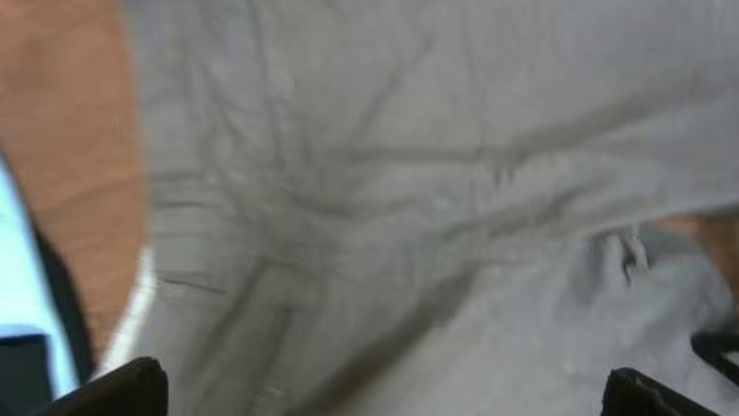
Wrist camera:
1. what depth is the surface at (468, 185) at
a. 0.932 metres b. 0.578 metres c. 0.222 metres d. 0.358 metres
d
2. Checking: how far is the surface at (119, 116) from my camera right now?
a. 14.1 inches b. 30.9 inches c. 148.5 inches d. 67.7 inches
a
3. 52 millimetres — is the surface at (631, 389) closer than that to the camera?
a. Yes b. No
b
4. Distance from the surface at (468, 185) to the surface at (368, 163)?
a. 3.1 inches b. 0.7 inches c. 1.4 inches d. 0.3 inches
a
